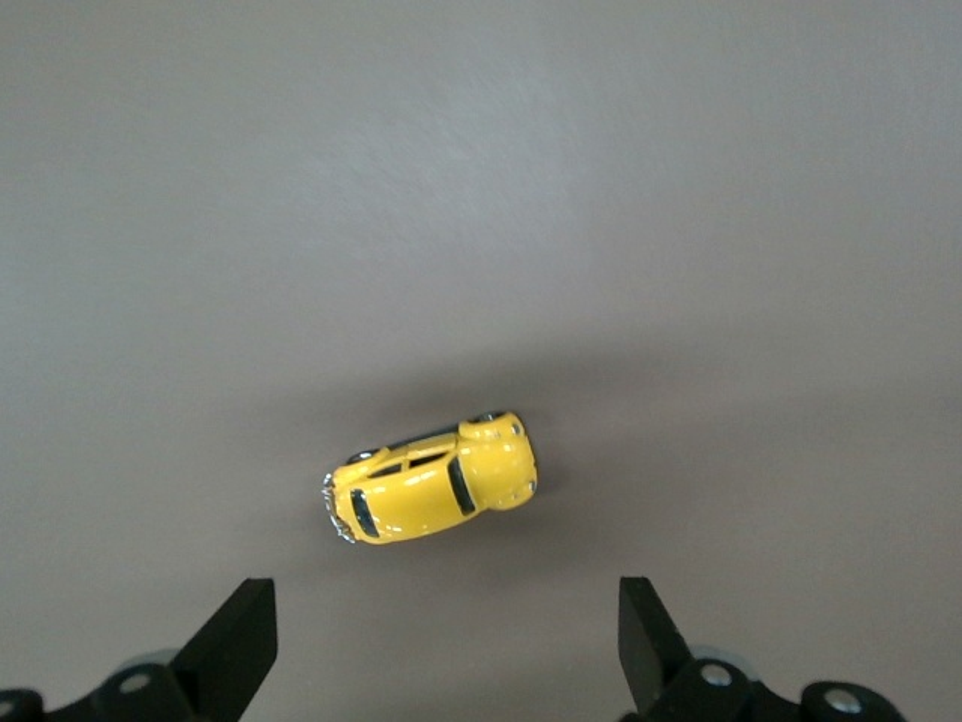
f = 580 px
* **the car real width (cm):** 4.8
* **the car span (cm):** 11.1
* **sensor-to-car distance (cm):** 27.8
